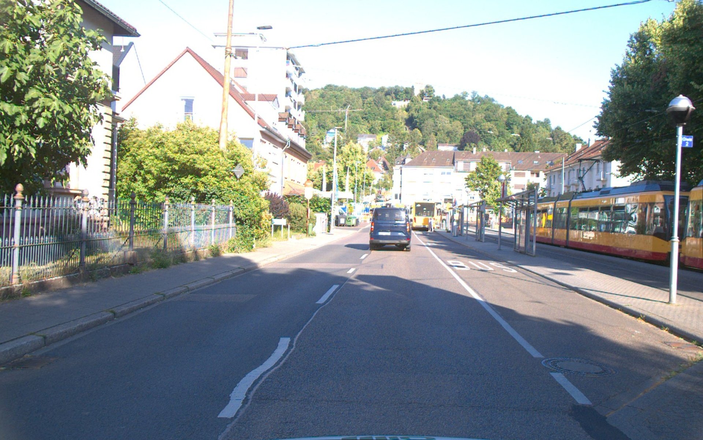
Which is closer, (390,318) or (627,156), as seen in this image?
(390,318)

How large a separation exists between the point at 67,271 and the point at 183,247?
566 centimetres

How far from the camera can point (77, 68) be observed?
9.97 metres

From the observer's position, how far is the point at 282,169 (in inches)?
2031

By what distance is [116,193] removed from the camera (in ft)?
76.8

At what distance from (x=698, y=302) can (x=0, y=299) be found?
12.5 metres

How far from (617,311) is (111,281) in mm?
9956

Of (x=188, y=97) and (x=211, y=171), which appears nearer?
(x=211, y=171)

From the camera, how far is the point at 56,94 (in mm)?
10831

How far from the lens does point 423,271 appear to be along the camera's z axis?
17.7 m

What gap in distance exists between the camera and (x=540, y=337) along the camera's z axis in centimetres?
797

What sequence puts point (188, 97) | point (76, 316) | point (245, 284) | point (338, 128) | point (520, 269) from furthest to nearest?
point (338, 128) → point (188, 97) → point (520, 269) → point (245, 284) → point (76, 316)

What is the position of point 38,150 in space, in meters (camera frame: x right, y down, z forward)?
(-5.66, -1.10, 10.50)

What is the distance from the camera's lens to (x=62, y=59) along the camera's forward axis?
9655mm

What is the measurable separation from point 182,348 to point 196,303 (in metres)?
3.65

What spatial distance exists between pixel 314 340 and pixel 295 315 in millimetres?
1878

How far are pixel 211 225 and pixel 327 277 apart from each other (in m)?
8.85

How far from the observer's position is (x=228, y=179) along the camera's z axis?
2228cm

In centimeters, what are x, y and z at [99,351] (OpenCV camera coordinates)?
(-308, 154, 706)

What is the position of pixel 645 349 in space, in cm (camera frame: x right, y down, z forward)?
(365, 160, 748)

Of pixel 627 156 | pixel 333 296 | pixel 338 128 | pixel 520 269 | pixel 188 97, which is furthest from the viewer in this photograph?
pixel 338 128

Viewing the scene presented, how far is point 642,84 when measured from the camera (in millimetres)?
33714

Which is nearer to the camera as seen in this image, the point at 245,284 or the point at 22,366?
the point at 22,366
